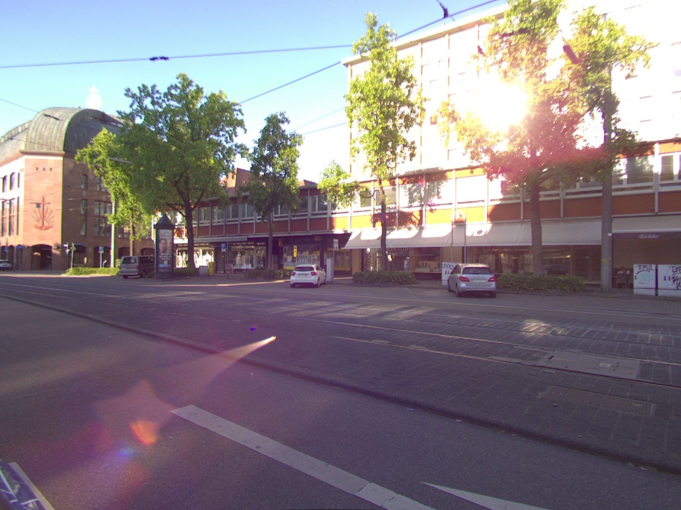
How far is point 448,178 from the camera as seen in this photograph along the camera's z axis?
30142 millimetres

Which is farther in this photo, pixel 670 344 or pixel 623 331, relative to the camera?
pixel 623 331

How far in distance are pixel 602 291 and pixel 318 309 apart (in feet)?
53.2

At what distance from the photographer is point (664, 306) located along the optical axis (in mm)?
15902

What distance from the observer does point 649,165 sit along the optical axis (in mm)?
23381

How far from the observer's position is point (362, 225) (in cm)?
3445

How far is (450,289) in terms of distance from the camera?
22.8 m

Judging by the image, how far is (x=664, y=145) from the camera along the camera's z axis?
2279cm

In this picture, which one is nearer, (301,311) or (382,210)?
(301,311)

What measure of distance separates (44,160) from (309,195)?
44.9 metres

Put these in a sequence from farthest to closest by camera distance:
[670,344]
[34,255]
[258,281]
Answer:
[34,255], [258,281], [670,344]

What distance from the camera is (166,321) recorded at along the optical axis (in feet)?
29.5

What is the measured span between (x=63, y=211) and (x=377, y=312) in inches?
2488

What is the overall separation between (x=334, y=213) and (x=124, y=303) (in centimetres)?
2445

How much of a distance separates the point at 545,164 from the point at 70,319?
70.2 ft

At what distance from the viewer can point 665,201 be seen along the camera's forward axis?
74.6ft

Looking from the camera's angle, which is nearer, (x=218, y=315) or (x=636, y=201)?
(x=218, y=315)

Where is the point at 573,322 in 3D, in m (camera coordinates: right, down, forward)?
(5.15, 1.46, 9.52)

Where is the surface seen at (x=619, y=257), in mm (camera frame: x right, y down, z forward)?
(16497, 168, 25523)

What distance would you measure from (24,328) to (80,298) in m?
6.61

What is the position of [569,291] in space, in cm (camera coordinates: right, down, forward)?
(1107, 172, 2076)

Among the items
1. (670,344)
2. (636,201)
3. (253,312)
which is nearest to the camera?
(670,344)

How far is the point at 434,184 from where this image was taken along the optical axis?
30.7 metres
